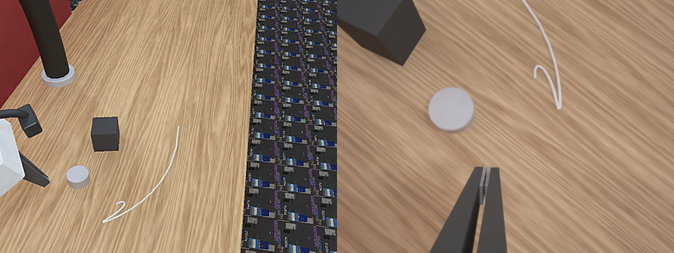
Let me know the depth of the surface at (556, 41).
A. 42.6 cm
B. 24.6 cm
B

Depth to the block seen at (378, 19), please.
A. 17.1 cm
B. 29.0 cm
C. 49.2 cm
A

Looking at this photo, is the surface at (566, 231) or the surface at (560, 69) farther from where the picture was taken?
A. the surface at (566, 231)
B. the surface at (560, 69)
B

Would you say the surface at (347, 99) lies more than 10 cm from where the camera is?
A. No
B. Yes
B

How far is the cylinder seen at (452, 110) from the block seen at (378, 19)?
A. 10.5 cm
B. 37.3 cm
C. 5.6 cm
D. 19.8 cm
A

